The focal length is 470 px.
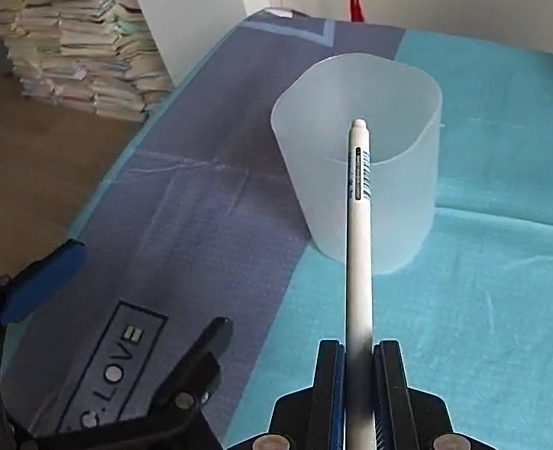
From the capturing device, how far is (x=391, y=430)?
81 millimetres

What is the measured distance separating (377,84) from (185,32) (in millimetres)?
631

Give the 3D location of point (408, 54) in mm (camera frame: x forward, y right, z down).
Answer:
(361, 105, -142)

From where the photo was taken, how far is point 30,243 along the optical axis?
1124mm

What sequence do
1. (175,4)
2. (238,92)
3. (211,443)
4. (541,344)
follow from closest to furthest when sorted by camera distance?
(211,443), (541,344), (238,92), (175,4)

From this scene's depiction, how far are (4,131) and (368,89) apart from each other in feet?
5.520

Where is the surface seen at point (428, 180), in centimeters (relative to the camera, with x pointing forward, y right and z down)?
(21.8, 7.3, -2.2)

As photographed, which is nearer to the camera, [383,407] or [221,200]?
[383,407]

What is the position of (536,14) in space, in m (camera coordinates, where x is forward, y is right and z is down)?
(0.484, 0.317, -0.271)

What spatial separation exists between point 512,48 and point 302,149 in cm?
26.3

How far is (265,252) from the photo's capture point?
0.283 m

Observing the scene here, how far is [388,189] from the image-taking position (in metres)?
0.196

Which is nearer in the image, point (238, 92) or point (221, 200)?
point (221, 200)

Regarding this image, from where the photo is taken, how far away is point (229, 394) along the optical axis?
0.780ft

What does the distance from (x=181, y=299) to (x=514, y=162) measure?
22.7 cm

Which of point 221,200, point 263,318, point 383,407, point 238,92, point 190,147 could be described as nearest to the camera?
point 383,407

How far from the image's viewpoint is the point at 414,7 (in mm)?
575

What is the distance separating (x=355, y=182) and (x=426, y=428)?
9.2 centimetres

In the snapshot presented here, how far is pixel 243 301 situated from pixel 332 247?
2.36 inches

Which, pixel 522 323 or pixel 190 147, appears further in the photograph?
pixel 190 147

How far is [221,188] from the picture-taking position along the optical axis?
31.9 cm

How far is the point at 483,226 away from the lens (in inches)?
10.04

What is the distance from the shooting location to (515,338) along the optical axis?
214mm
